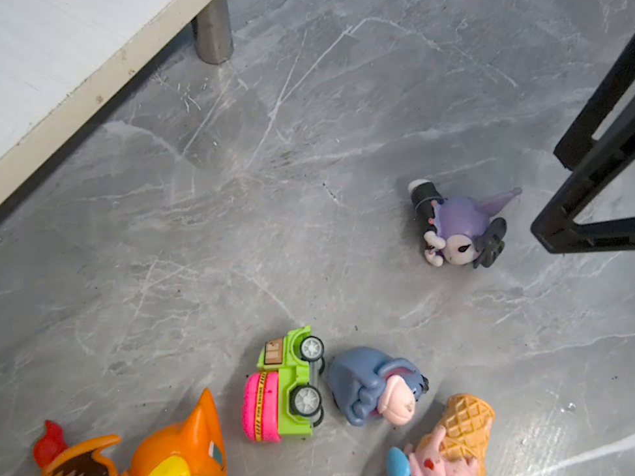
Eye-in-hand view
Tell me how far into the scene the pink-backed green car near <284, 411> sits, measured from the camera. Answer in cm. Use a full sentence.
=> In camera coordinates, the pink-backed green car near <284, 411> has a depth of 19.7 cm.
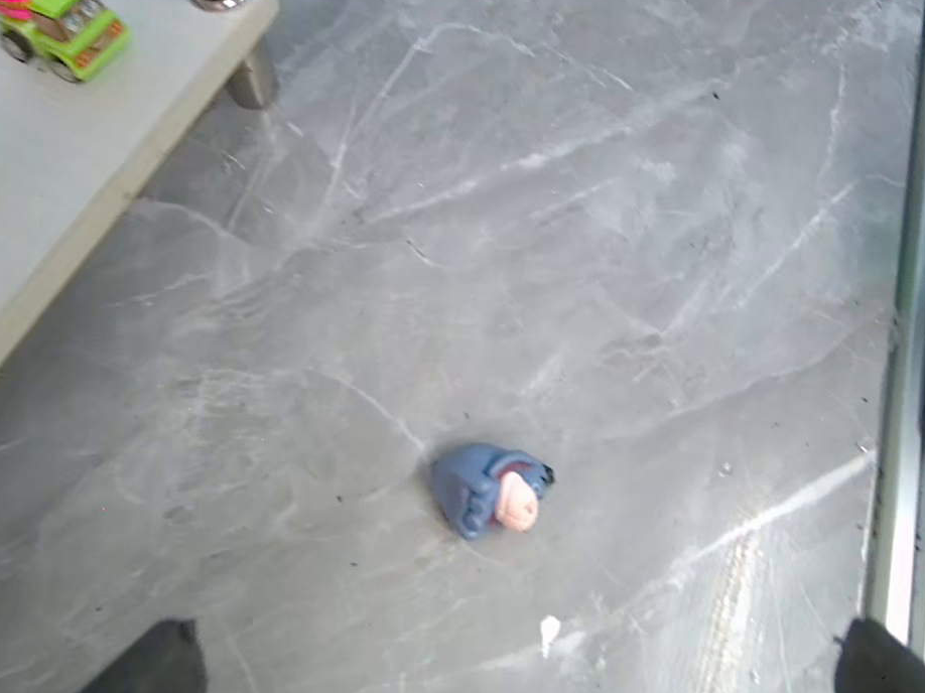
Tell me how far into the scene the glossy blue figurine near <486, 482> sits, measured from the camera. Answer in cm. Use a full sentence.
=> In camera coordinates, the glossy blue figurine near <486, 482> has a depth of 26.4 cm.
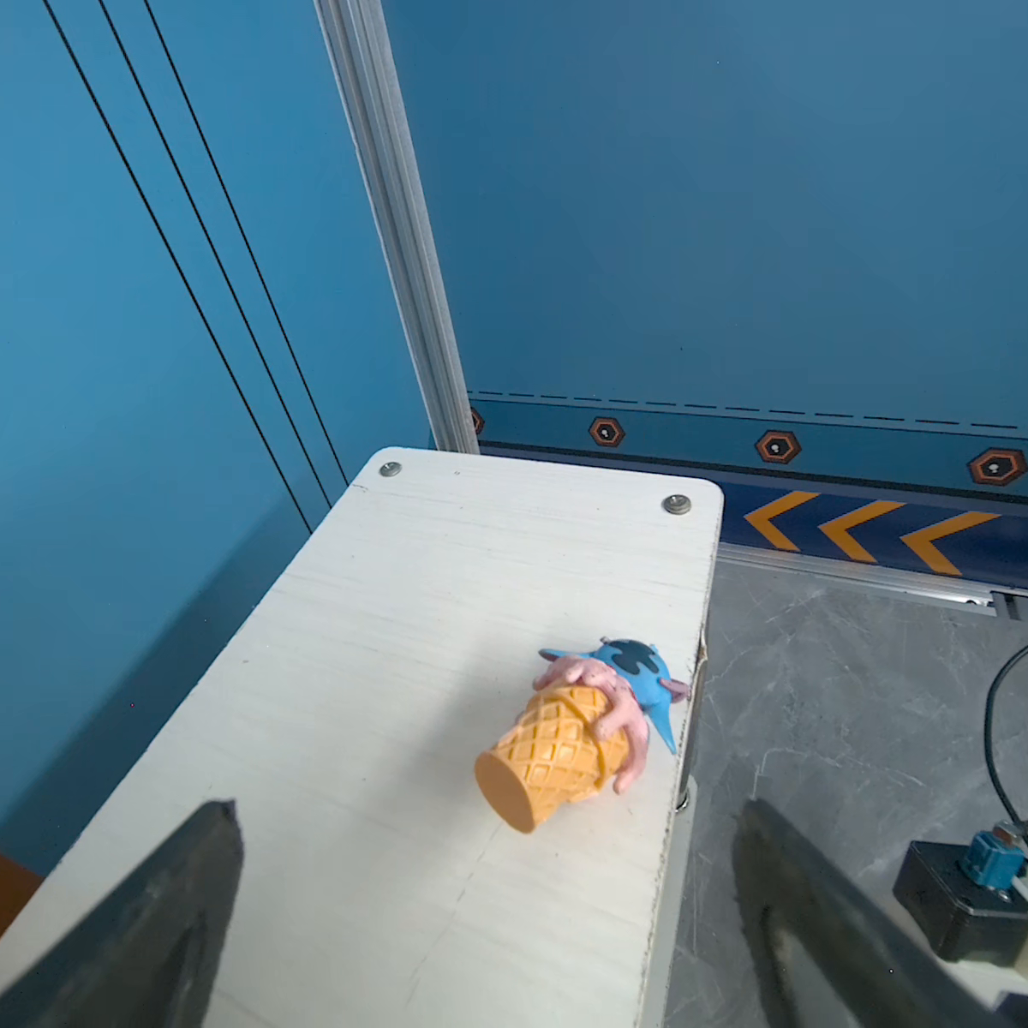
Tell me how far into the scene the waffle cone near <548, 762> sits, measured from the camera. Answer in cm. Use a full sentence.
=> In camera coordinates, the waffle cone near <548, 762> has a depth of 15.2 cm.
